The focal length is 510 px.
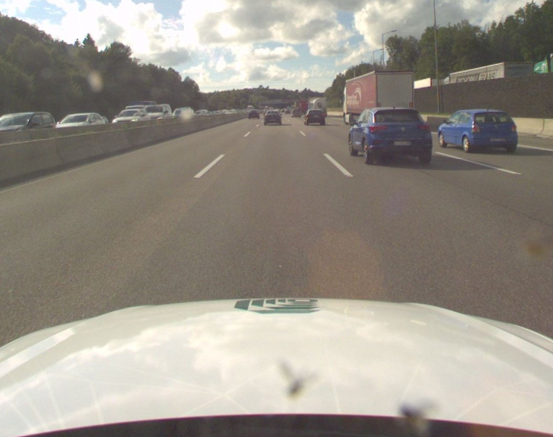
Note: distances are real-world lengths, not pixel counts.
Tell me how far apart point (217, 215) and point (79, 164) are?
29.6 feet

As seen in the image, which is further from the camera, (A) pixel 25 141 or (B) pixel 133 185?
(A) pixel 25 141

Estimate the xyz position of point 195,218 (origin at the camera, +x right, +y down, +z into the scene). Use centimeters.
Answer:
(-115, -3, 734)

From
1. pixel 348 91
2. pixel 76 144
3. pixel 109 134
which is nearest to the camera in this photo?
pixel 76 144

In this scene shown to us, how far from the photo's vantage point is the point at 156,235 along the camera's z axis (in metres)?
6.51

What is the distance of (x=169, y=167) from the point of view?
44.9ft

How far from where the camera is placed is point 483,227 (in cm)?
656

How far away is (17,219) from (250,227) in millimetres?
3470

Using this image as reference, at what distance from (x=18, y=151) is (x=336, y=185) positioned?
7841mm

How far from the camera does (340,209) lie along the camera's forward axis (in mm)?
7699

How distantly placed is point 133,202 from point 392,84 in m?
26.0

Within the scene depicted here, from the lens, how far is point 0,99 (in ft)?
202

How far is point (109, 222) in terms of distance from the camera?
23.4 ft

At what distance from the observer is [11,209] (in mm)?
8175

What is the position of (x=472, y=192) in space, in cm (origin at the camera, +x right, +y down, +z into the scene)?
(340, -48, 903)

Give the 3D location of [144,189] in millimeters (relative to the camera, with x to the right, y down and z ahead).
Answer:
(-2600, -594, 10050)

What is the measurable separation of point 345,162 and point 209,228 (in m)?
8.20

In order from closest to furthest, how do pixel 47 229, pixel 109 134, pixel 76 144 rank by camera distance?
pixel 47 229, pixel 76 144, pixel 109 134

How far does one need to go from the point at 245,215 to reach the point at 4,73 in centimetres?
6640

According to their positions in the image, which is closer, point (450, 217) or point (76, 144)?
point (450, 217)

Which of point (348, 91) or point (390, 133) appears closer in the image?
point (390, 133)

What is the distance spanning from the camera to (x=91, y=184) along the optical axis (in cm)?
1094

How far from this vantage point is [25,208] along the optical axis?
821cm
